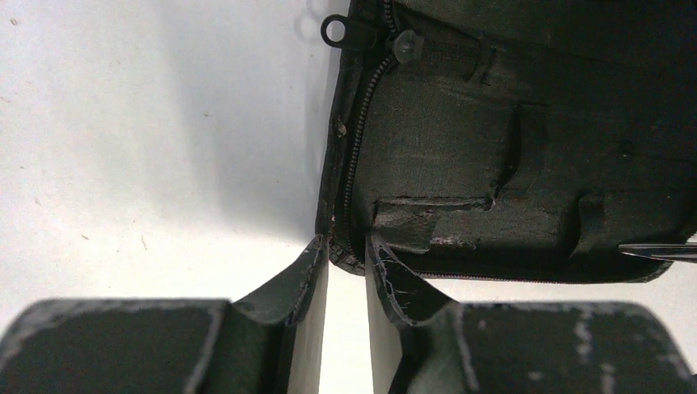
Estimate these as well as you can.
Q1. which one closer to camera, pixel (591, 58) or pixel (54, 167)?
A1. pixel (54, 167)

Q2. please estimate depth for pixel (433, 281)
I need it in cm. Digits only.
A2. 17

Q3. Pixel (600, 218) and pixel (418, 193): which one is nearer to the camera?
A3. pixel (418, 193)

